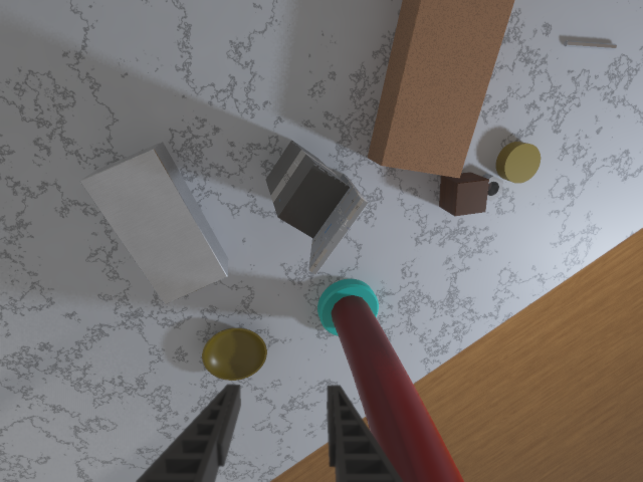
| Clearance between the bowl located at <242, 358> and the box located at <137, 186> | 8.6 cm |
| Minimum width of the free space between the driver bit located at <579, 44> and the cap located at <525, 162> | 12.5 cm |
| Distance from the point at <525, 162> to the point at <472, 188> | 9.8 cm |
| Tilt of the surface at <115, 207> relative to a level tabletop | 0° |
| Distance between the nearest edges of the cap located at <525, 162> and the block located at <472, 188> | 3.9 cm |
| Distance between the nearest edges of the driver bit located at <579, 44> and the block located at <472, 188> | 19.2 cm |
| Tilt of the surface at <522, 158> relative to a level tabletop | 0° |
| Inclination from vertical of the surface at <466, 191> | 90° |
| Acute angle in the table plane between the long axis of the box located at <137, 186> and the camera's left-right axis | 69° |
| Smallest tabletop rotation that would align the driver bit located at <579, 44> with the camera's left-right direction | 2° |
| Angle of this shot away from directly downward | 25° |
